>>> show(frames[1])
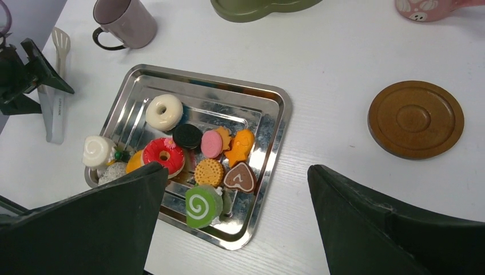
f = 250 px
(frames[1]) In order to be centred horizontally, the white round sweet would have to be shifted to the right.
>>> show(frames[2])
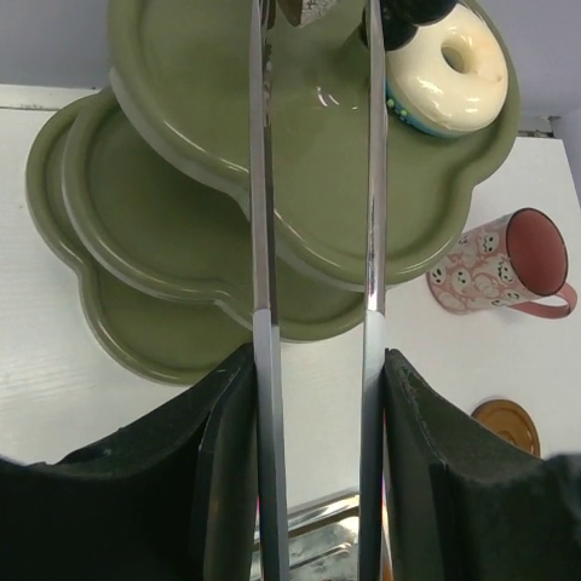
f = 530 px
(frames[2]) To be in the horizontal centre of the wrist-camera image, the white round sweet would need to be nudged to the left.
